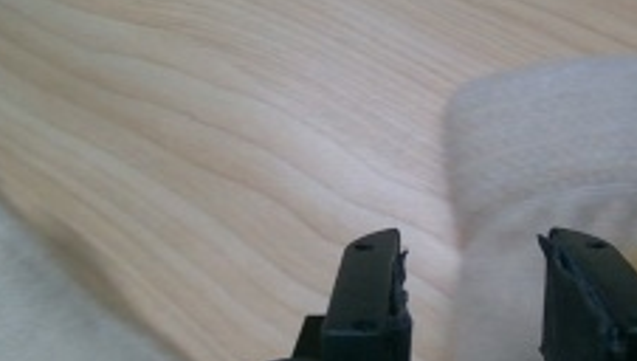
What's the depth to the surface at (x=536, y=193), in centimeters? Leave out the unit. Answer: 17.9
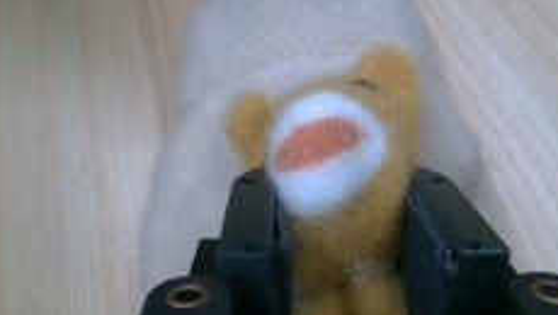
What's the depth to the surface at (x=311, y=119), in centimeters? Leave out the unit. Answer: 8.0
